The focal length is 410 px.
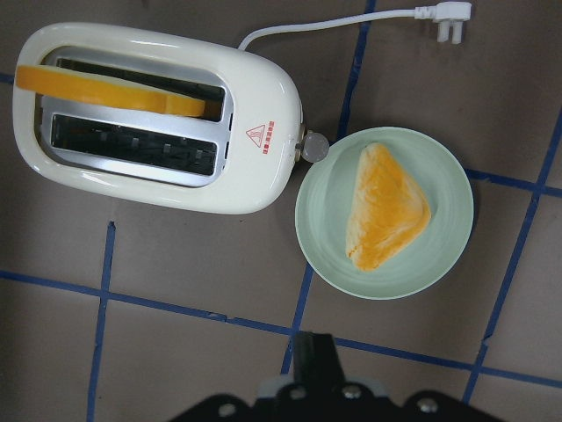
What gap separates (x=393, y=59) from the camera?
1.460ft

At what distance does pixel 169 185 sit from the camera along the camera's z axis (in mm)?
319

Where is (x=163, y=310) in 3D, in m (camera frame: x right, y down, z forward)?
(-0.150, 0.125, 0.514)

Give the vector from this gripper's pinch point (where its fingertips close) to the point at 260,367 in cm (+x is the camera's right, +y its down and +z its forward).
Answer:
(-4.1, 14.4, 36.6)

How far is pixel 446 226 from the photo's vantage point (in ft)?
1.545

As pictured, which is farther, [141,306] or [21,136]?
[141,306]

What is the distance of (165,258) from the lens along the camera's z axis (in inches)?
19.71

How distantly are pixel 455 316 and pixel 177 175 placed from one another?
15.00 inches

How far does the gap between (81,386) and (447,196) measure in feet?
1.720

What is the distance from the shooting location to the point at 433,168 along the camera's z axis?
45.8 cm

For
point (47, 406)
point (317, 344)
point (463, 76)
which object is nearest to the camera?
point (317, 344)

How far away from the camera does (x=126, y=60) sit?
303 millimetres

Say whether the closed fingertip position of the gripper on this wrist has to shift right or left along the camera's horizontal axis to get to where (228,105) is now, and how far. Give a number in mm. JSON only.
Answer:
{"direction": "left", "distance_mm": 52}

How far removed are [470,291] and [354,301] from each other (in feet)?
0.461

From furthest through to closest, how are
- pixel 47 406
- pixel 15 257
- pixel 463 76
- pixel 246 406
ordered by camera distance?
pixel 47 406, pixel 15 257, pixel 463 76, pixel 246 406

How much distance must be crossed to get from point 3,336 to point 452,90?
632 mm

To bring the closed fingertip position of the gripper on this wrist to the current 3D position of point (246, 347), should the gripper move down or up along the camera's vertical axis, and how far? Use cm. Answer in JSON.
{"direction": "down", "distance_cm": 11.6}

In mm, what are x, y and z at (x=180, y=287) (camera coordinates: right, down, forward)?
(-127, 95, 507)

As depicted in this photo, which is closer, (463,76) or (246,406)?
(246,406)

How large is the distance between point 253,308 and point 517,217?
33.3 cm

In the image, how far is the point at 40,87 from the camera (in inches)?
10.11

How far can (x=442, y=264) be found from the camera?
0.472 m

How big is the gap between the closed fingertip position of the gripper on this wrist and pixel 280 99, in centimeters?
20.3

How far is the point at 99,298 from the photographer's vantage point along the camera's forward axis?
514 mm

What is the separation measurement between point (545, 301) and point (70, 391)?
620 mm

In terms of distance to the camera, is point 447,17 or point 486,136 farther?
point 486,136

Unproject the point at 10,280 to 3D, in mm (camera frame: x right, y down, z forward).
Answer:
(-344, 87, 514)
